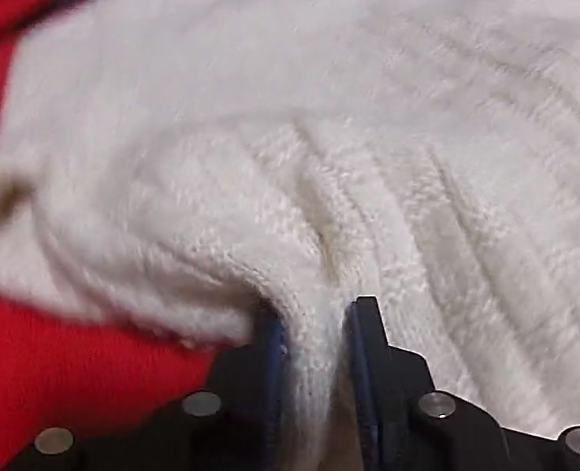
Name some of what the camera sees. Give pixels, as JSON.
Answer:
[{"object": "white knit sweater", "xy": [474, 119]}]

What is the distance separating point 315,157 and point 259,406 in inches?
3.19

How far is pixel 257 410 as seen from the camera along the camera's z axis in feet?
0.276

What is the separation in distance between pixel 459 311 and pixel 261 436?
72mm

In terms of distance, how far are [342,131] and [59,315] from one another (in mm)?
129

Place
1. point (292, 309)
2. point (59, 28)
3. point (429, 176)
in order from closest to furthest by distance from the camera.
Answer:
1. point (292, 309)
2. point (429, 176)
3. point (59, 28)

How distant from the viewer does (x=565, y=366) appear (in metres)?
0.113

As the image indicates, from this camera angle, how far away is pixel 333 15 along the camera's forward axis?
273 millimetres

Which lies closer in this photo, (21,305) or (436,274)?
(436,274)

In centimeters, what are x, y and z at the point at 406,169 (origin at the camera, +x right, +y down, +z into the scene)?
(3.6, -2.0, 14.5)

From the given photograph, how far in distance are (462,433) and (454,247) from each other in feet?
0.232

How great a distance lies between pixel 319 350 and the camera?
110mm

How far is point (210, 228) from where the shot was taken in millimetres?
132

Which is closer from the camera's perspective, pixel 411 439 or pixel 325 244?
pixel 411 439

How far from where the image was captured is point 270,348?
10.4cm

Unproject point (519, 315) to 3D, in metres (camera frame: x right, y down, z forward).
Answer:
(0.063, 0.023, 0.122)

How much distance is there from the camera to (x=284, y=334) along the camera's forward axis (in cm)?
11.2

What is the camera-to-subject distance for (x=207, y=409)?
0.081m
